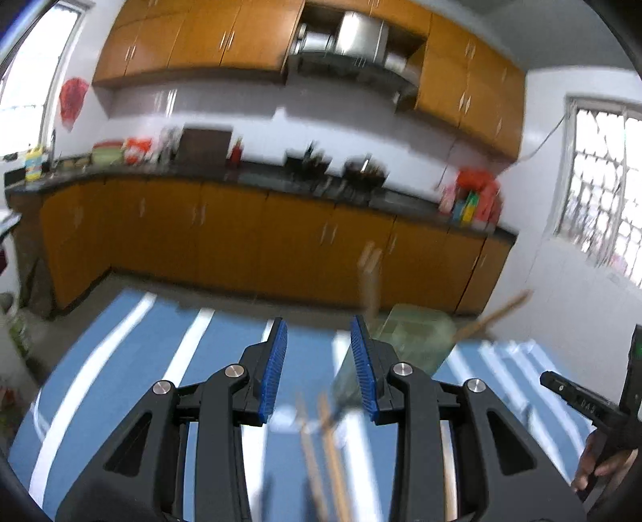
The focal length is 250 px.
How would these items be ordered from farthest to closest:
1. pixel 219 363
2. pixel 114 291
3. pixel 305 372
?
pixel 114 291, pixel 305 372, pixel 219 363

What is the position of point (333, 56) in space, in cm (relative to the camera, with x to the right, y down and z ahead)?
(7.7, -120.7, 109.8)

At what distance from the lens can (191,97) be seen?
4.697ft

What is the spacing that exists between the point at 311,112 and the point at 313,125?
0.106 meters

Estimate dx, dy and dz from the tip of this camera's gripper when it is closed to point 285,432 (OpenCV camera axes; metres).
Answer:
(-0.045, 0.184, 0.129)

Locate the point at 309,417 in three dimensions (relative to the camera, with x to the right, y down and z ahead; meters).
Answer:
(-0.014, 0.213, 0.290)

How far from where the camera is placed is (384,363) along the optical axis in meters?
0.083

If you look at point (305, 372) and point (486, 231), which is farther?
point (486, 231)

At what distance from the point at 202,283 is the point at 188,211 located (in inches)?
18.80

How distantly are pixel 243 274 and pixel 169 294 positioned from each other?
52.5 cm

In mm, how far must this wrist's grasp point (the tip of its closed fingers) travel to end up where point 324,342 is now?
334

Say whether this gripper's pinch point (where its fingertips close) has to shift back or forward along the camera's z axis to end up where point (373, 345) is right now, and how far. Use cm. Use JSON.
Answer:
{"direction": "back", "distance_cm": 3.7}

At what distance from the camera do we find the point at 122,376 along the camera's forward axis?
243 mm

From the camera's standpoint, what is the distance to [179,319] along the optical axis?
0.394 meters

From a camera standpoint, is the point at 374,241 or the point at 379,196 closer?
the point at 374,241

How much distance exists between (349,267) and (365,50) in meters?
1.486

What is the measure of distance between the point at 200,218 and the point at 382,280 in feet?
3.914

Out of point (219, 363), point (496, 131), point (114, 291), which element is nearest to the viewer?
point (219, 363)

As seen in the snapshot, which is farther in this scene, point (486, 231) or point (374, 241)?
point (486, 231)

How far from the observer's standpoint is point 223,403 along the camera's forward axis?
0.060 meters

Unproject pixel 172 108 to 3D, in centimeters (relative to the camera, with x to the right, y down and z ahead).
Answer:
(-117.7, -121.2, 143.5)

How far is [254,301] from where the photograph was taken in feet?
5.120

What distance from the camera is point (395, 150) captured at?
5.851 ft

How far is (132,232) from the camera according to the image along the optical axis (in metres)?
1.250

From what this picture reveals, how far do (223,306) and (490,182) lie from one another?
2.300 m

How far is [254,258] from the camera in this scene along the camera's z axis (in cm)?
143.4

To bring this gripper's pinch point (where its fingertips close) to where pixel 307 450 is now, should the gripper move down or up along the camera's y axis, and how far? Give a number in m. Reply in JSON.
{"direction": "down", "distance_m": 0.199}
